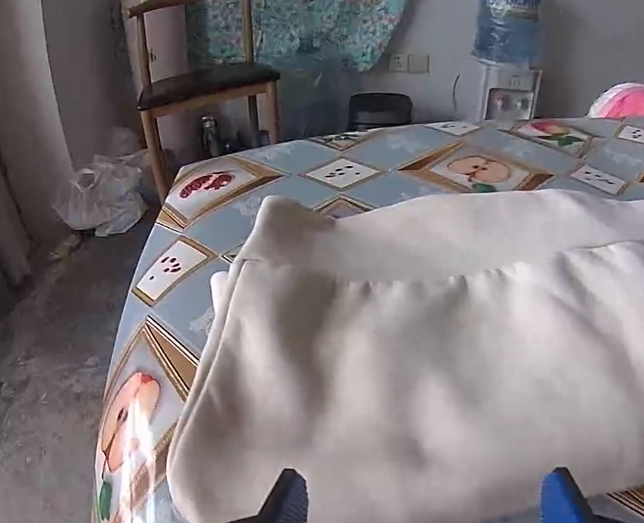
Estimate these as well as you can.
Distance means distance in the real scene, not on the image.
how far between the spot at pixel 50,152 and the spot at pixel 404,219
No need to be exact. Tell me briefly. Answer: Somewhere around 1.5 m.
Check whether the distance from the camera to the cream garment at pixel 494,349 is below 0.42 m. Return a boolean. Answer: True
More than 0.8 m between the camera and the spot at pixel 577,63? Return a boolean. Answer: True
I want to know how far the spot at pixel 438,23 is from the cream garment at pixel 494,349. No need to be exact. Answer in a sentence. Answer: They're about 1.9 m apart.
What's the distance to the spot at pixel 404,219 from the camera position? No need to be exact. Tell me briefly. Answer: Around 0.3 m.
